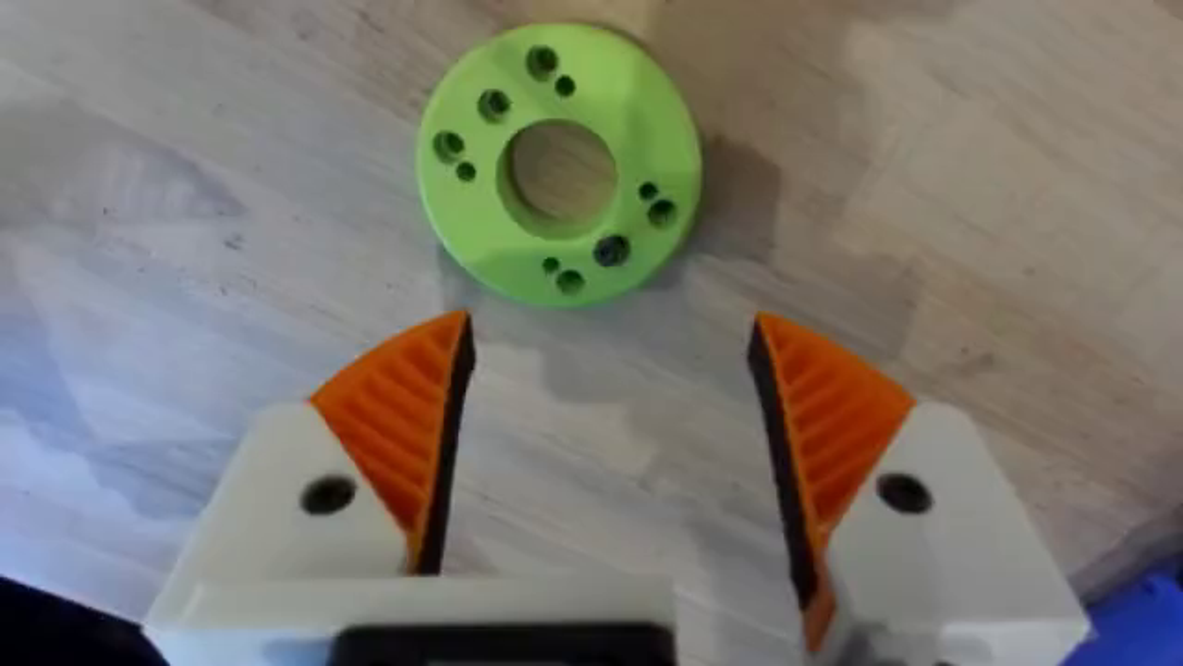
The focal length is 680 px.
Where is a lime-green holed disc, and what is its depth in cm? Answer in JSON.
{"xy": [551, 73], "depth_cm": 20.2}
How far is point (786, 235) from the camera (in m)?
0.236
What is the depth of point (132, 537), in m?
0.322
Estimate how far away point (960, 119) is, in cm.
21.6
